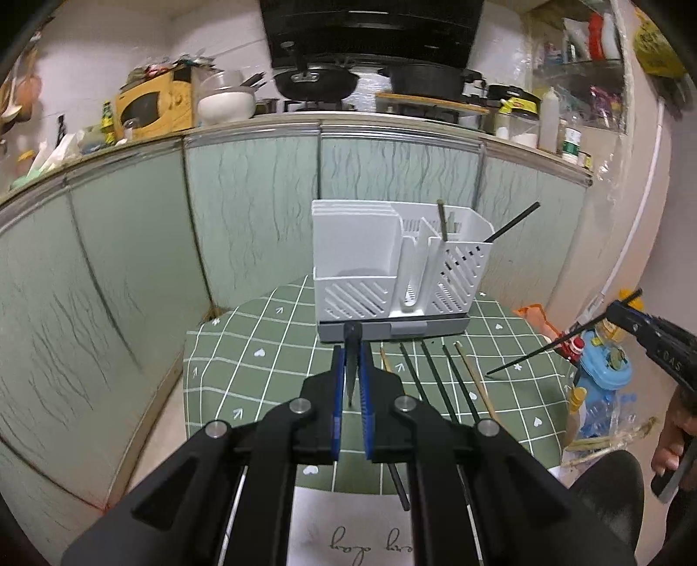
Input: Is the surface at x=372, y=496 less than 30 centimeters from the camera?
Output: yes
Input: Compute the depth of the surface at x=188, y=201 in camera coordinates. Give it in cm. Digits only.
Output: 75.1
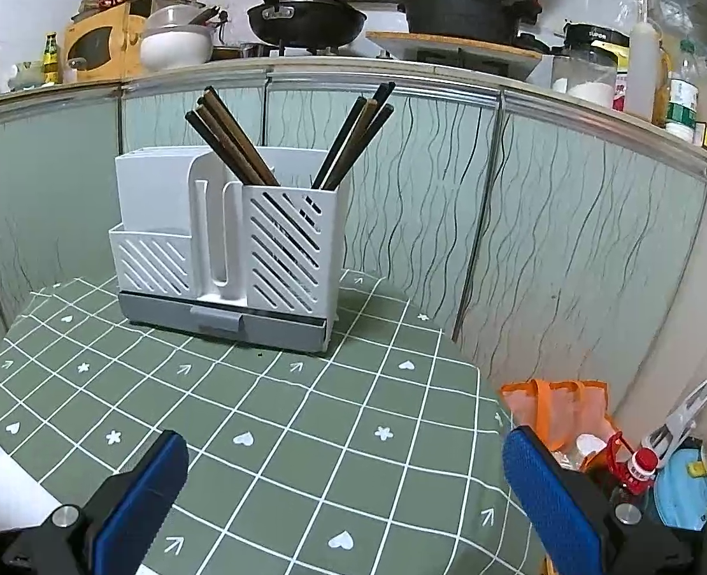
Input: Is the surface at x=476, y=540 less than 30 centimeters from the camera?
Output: yes
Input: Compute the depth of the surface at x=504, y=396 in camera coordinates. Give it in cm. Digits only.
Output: 62.2
